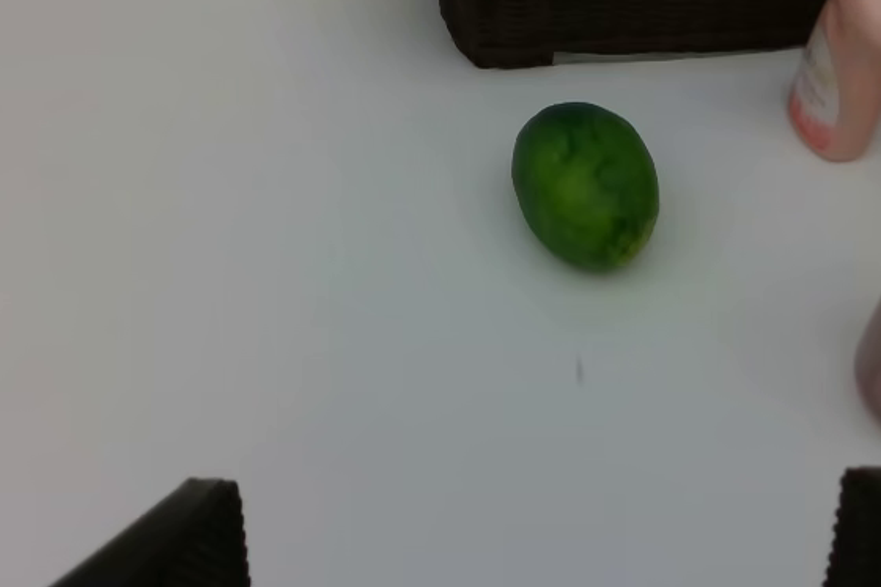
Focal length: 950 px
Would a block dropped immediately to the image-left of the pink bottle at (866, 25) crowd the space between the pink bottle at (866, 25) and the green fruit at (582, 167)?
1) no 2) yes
2)
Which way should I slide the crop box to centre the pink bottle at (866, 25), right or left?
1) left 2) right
2)
